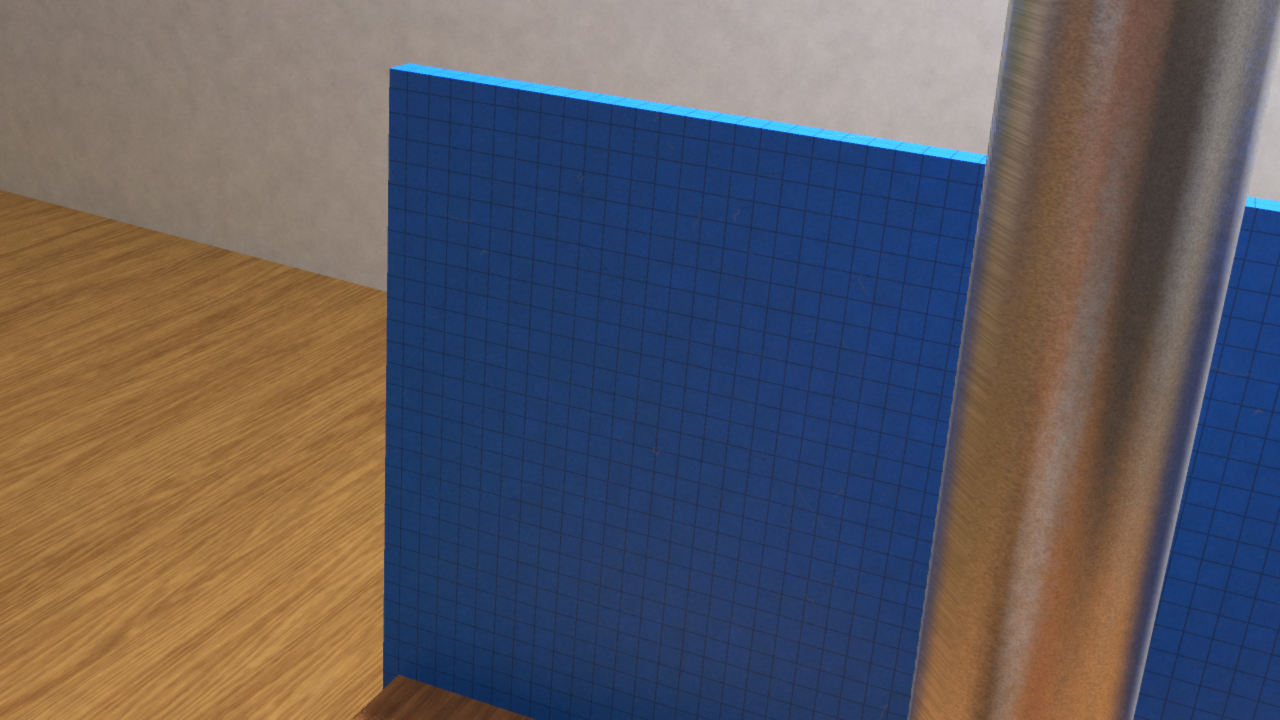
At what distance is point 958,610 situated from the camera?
45.6cm

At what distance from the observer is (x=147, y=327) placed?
11.374 ft

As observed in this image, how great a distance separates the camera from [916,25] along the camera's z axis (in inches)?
116.43

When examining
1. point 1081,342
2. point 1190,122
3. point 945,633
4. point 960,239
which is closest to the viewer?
point 1190,122

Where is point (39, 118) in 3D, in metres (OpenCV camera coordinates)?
(-1.835, -0.738, 4.284)

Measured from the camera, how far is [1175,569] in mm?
665

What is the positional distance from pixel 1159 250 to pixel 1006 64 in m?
0.068

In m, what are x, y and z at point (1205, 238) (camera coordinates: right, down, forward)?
(0.158, -0.034, 0.392)

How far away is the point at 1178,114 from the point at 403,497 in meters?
0.561

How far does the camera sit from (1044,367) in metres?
0.409

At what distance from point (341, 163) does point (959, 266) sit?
330.7 centimetres

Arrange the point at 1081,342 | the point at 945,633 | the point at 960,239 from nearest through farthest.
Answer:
the point at 1081,342, the point at 945,633, the point at 960,239

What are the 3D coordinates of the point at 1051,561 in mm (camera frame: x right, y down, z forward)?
(126, 62, 430)

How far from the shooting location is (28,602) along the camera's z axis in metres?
2.301

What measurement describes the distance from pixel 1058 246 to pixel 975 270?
0.038 m

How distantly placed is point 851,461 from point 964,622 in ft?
0.854

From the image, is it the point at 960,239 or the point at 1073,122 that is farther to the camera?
the point at 960,239

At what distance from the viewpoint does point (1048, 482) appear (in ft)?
1.382

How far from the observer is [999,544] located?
1.433ft

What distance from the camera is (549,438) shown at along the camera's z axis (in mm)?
781

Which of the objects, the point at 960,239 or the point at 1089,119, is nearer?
the point at 1089,119

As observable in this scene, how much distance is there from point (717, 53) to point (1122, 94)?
113.40 inches

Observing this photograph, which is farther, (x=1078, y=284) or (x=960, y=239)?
(x=960, y=239)
